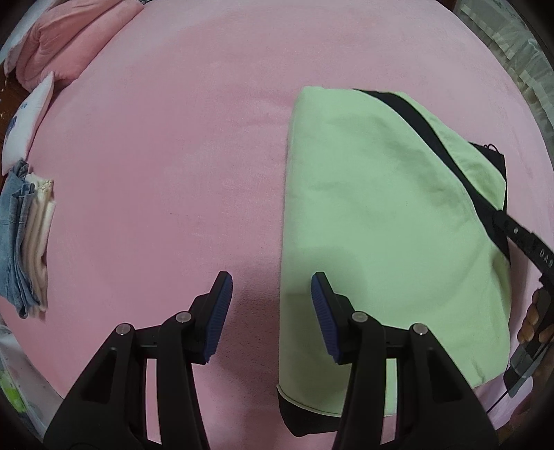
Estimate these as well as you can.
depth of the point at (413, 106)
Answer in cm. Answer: 15.0 centimetres.
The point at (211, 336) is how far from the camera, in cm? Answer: Looks like 8.1 centimetres.
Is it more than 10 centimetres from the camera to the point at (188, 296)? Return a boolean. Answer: true
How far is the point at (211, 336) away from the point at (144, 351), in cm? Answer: Estimated: 3.1 centimetres.
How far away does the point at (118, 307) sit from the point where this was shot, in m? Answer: It's about 0.196 metres away.
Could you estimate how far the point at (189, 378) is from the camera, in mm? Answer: 54 millimetres.
